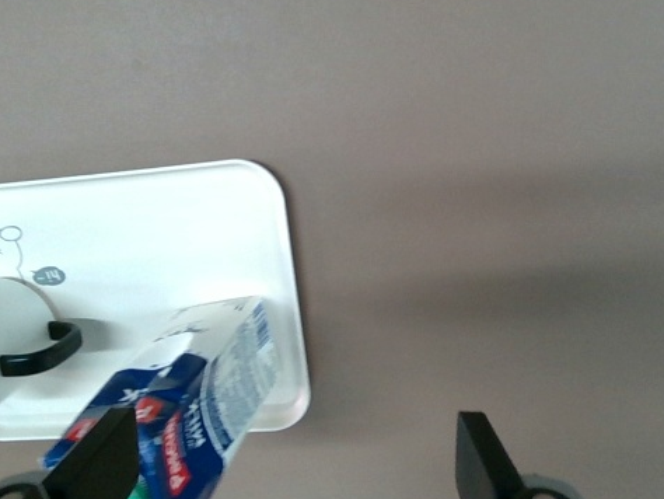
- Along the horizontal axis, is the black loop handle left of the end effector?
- yep
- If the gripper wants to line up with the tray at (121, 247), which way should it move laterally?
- left
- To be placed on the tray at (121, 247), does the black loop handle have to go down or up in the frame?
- up
